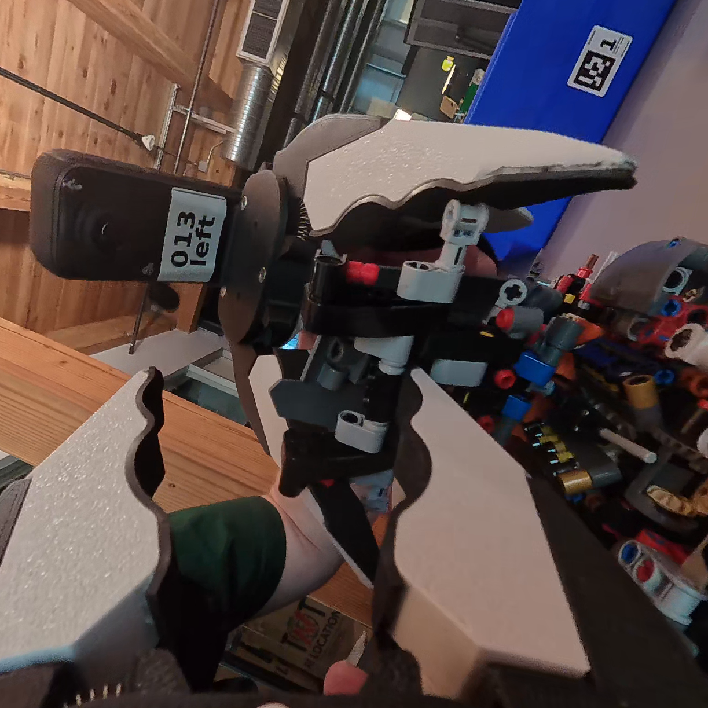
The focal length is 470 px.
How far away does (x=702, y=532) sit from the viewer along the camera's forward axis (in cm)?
13.0

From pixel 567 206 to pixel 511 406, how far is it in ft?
1.124

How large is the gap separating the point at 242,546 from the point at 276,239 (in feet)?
0.885

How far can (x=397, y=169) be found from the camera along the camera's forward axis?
136 millimetres

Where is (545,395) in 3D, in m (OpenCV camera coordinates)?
(0.076, 0.018, 0.206)

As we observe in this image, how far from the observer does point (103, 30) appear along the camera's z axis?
3.440m

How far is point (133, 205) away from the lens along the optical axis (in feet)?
0.584

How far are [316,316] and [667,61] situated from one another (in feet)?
1.240

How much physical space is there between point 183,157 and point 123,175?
545.2 cm

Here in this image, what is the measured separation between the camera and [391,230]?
0.162 m

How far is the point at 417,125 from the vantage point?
13.6cm

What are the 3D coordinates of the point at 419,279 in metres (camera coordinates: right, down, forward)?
(0.015, -0.017, 0.122)

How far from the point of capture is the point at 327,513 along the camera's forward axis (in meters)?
0.141

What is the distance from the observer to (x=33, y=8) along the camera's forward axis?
9.194ft

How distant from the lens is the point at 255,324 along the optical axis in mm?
193

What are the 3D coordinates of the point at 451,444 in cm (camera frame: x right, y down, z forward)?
(2.0, 2.0, 10.2)
